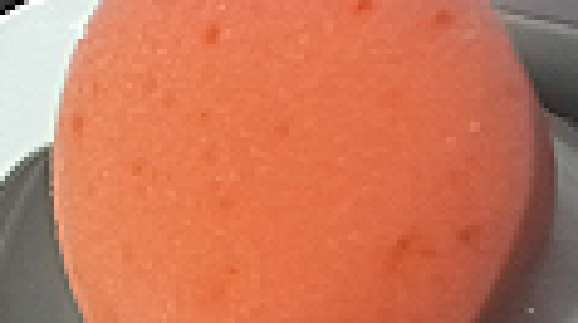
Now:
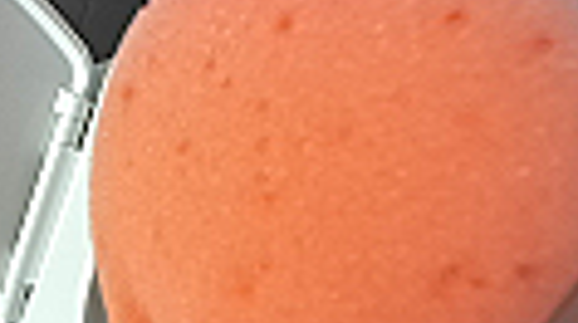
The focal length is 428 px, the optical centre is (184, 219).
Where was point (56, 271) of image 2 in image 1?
out of view
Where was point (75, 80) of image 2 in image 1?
out of view
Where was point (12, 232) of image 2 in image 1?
out of view
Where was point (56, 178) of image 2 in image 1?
out of view
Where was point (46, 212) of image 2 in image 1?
out of view
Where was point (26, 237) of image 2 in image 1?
out of view
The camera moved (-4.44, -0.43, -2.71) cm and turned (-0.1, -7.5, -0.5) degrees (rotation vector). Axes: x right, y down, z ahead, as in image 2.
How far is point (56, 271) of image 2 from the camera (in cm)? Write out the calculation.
In image 1: out of view, so can't triangulate
Depth by eye ≈ 37.1 cm
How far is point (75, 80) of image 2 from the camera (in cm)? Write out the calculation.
In image 1: out of view, so can't triangulate
Depth by eye ≈ 36.1 cm
